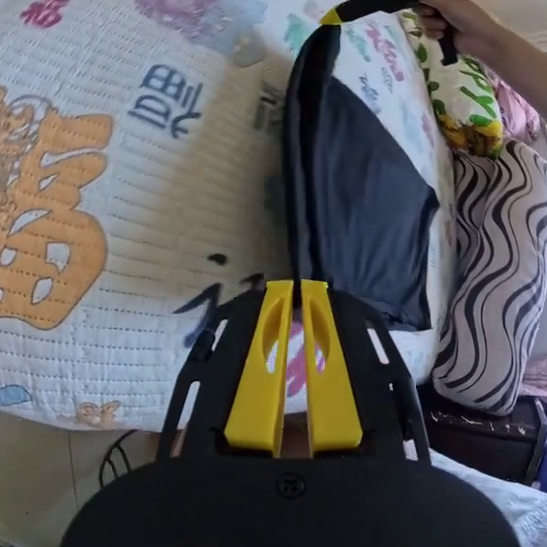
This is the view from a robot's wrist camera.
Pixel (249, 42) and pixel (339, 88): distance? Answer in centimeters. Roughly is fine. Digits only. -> 15
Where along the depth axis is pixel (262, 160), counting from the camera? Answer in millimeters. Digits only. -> 274
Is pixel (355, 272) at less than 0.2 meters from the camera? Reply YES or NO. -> NO
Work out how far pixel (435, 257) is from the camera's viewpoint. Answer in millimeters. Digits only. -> 672
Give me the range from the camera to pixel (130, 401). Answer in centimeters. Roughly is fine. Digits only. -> 19
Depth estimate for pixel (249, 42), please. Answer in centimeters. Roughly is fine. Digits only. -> 26
